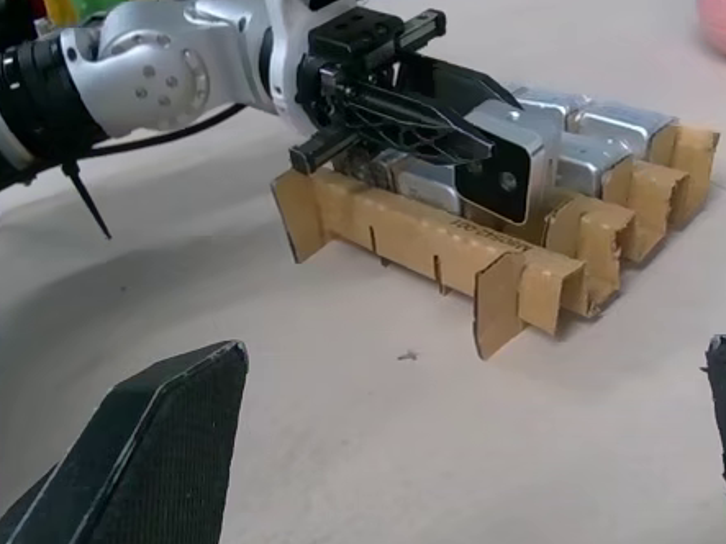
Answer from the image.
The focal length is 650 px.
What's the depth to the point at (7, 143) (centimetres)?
34.6 centimeters
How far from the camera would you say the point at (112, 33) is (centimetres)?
34.1 centimeters
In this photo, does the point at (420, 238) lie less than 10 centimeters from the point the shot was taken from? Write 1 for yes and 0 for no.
0
